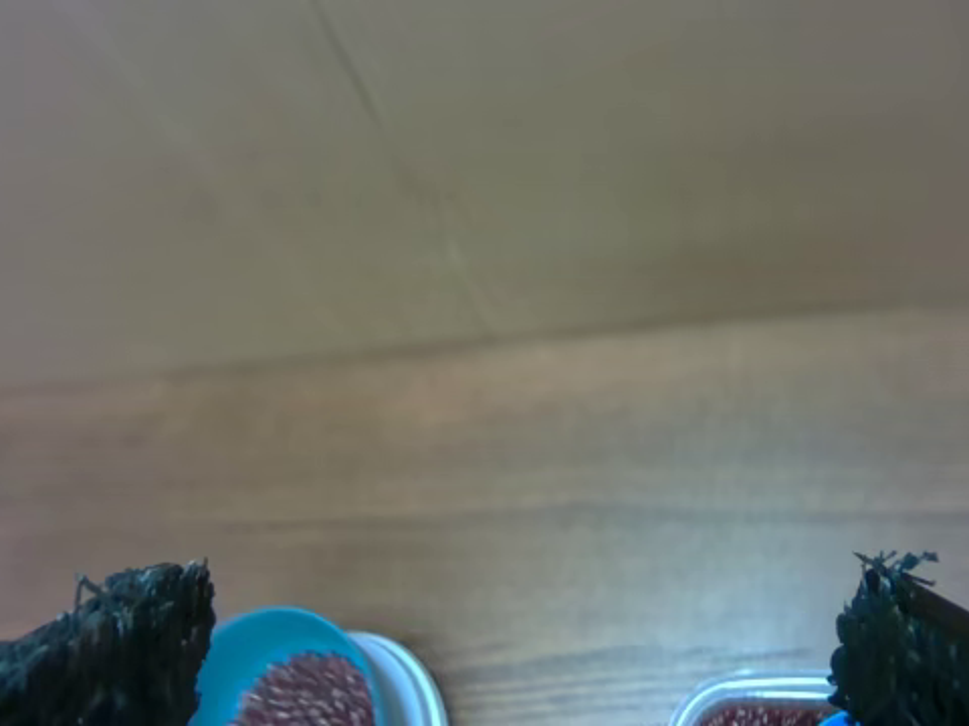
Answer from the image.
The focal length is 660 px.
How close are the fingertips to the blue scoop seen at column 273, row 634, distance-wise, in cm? 38.8 cm
